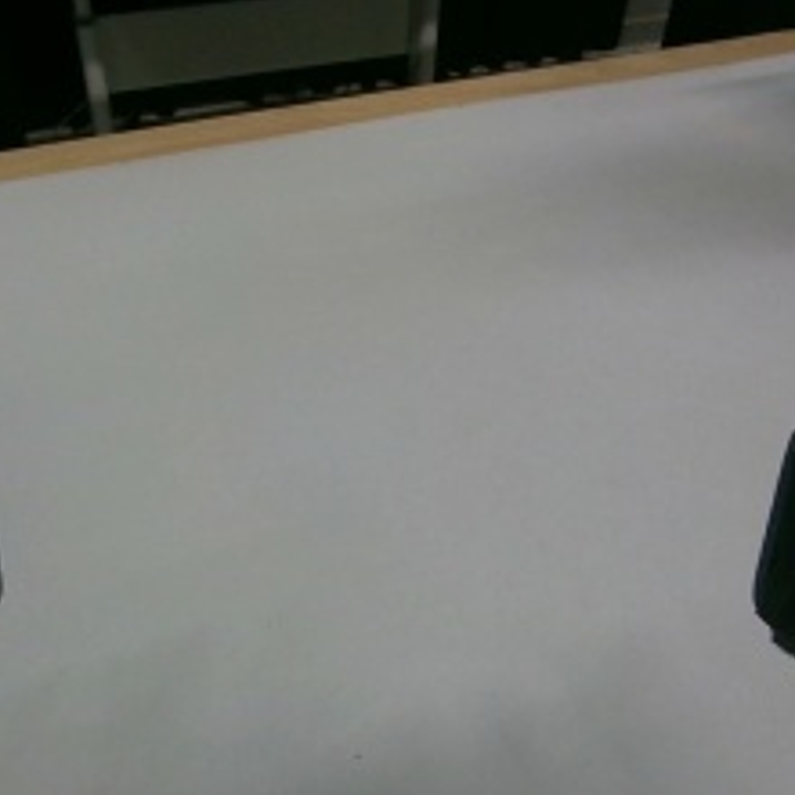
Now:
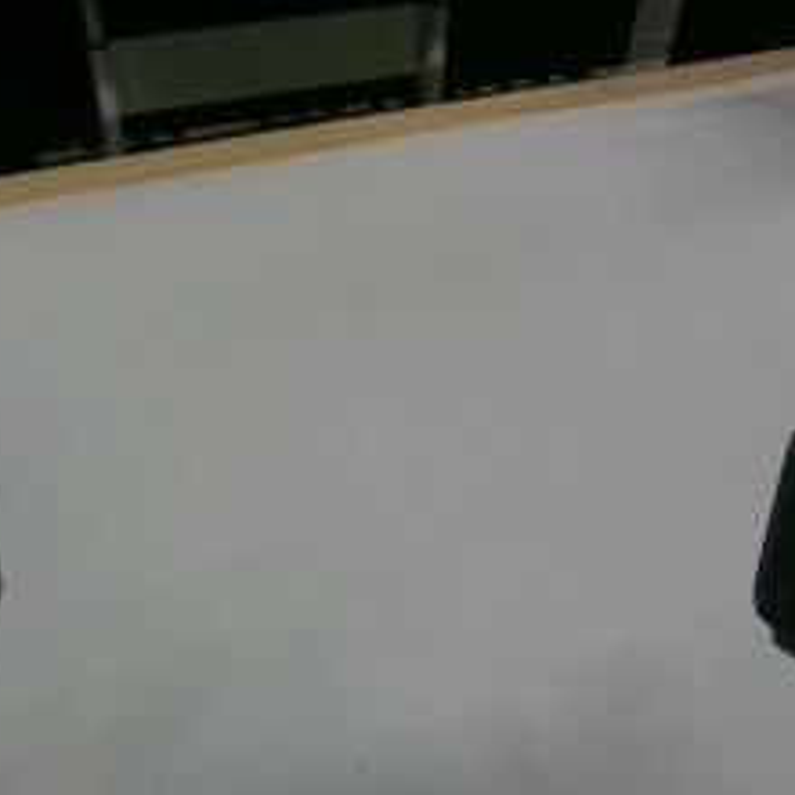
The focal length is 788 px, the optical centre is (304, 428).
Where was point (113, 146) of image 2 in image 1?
[101, 124]
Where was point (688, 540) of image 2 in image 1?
[687, 528]
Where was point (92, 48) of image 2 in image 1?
[80, 25]
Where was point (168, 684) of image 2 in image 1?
[162, 674]
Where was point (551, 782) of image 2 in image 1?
[550, 773]
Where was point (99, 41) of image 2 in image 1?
[87, 18]
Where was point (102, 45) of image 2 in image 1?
[91, 21]
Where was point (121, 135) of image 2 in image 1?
[109, 114]
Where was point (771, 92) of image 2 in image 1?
[768, 75]
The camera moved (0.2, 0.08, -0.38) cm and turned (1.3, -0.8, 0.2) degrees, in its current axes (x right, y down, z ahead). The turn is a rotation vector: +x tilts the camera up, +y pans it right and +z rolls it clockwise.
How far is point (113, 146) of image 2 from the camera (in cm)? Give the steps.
In image 1: (101, 124)
Lens distortion: small
With the camera's turn undone = (101, 124) rotated by (-1.3, 0.8, -0.2) degrees = (113, 146)
Parallax in x = 113 - 113 = 0 px, too small to triangulate
Depth by eye ≈ 166.6 cm
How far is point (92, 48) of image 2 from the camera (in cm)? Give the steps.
In image 1: (80, 25)
Lens distortion: small
With the camera's turn undone = (80, 25) rotated by (-1.3, 0.8, -0.2) degrees = (93, 50)
Parallax in y = 50 - 48 = 2 px, too small to triangulate
Depth by eye ≈ 153.8 cm
